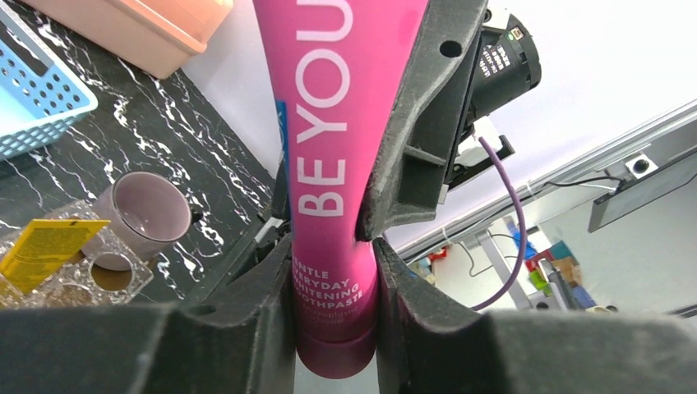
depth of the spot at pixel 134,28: 57.1 centimeters
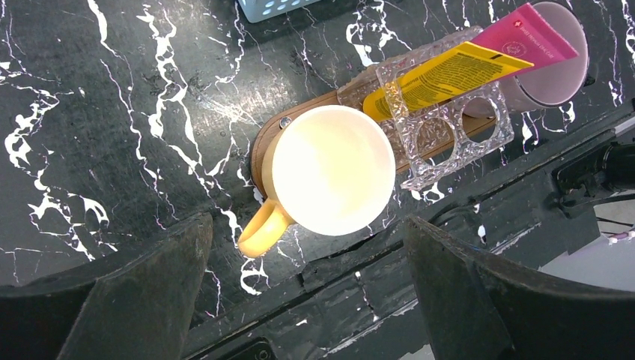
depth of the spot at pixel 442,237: 11.1 centimeters
